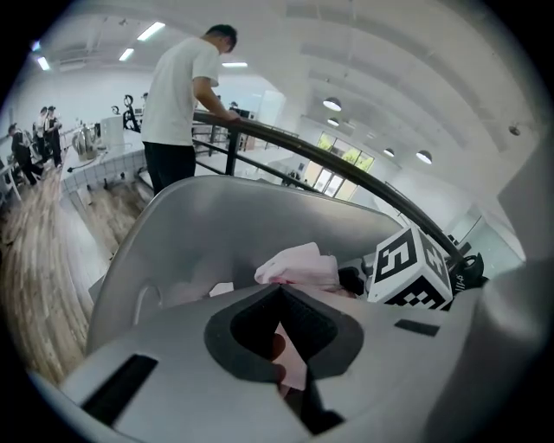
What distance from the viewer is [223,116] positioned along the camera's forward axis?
0.675 metres

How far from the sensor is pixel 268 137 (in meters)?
0.686

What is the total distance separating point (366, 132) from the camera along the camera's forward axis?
14.407 feet

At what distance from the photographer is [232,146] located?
2.607 feet

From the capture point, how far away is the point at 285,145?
68.7 centimetres

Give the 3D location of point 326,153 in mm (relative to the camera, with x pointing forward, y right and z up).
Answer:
(646, 264, 360)

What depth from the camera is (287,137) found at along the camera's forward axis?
2.178 ft

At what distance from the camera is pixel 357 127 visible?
14.506 ft

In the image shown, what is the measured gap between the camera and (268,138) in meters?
0.692

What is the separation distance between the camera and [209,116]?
2.335 ft
